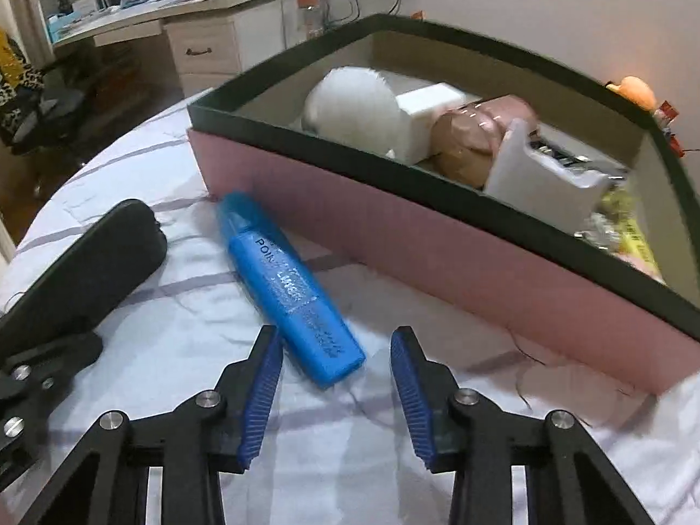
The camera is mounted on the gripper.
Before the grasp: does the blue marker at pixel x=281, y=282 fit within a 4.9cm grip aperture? yes
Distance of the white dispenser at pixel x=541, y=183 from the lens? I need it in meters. The white dispenser at pixel x=541, y=183 lies at roughly 0.121m from the camera.
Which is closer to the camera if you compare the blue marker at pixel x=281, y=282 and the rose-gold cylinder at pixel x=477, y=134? Between the blue marker at pixel x=281, y=282 and the rose-gold cylinder at pixel x=477, y=134, the lens is nearest to the blue marker.
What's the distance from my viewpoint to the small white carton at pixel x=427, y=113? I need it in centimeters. Relative to the camera, the small white carton at pixel x=427, y=113 sits at a depth of 16.8cm.
